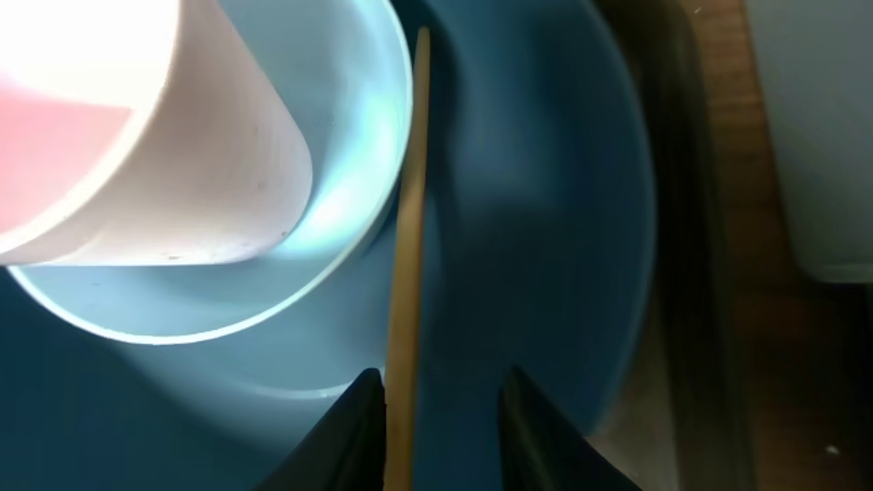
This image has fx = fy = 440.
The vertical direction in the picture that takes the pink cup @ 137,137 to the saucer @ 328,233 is down.
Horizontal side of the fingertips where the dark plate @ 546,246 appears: right
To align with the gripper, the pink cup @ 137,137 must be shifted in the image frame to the right.
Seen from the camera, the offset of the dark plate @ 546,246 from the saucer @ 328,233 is 2.7 inches to the right, 0.2 inches down and 0.5 inches back.
